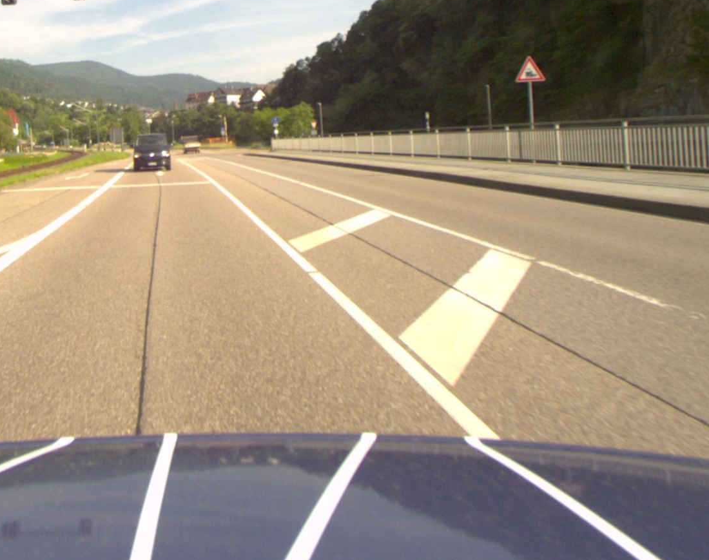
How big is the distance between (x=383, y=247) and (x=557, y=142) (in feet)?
35.5

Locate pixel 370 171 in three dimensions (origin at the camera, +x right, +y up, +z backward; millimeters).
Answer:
(503, 4100, -23160)

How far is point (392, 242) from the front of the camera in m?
9.36

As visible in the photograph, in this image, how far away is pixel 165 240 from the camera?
915 centimetres

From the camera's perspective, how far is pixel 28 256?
7.86 meters

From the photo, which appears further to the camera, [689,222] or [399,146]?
[399,146]

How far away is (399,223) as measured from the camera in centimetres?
1112

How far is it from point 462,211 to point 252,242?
15.9 ft

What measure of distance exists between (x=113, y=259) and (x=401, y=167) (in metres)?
15.8

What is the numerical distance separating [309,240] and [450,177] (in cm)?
903

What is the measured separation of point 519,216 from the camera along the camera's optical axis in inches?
466

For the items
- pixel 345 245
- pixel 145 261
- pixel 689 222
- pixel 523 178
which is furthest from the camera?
pixel 523 178

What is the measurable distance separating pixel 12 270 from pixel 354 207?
7.78m

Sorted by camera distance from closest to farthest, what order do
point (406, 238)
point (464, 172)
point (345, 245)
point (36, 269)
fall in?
point (36, 269) → point (345, 245) → point (406, 238) → point (464, 172)

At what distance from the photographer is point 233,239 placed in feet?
31.0

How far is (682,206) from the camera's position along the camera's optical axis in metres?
11.3

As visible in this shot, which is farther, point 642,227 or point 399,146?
point 399,146

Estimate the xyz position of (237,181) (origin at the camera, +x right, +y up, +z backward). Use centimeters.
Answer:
(-409, 334, -2052)

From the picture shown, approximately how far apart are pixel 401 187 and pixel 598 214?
6.15 m

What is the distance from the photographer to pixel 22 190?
1839 cm

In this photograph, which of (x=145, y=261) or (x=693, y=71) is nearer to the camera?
(x=145, y=261)

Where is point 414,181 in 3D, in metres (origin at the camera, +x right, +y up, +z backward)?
(1.62, 2.96, -18.70)

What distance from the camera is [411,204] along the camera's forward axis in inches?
532
